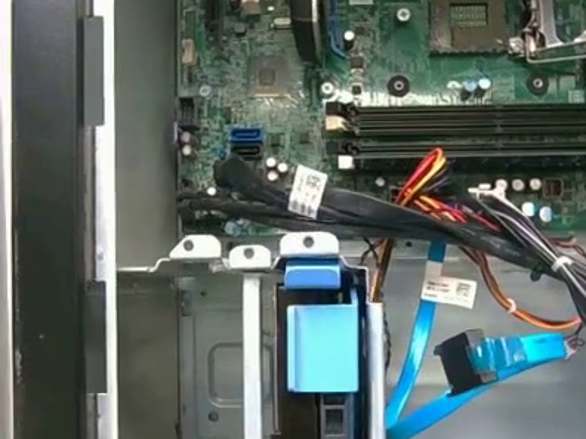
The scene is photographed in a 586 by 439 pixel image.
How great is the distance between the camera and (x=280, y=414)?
0.176 m

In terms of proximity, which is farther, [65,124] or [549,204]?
[549,204]

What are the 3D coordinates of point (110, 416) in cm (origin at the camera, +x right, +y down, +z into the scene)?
(-5.2, 5.6, 16.6)

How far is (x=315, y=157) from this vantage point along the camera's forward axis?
1.053 feet

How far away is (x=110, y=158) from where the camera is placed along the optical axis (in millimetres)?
173

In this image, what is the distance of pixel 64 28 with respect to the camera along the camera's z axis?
171 millimetres

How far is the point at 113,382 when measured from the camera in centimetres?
16.7

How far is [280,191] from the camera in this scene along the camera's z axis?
0.252m

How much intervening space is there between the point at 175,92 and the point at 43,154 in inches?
6.51

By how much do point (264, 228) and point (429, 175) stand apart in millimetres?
103

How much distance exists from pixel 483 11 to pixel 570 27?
47 millimetres

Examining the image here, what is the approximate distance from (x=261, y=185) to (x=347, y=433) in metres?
0.120

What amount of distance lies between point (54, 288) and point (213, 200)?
0.118 meters

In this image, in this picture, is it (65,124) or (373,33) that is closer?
(65,124)

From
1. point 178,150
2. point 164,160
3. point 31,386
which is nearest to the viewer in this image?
point 31,386

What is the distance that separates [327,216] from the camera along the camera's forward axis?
0.248 metres

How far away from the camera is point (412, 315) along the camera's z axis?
0.320 meters

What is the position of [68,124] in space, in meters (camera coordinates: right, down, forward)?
(-0.062, -0.026, 0.168)

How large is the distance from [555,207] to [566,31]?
95mm

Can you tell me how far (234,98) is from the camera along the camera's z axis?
0.327 m

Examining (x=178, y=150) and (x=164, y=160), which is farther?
(x=178, y=150)

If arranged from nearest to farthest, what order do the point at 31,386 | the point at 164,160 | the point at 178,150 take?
the point at 31,386 → the point at 164,160 → the point at 178,150

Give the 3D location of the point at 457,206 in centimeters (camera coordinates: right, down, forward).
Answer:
(7.6, -0.6, 26.9)
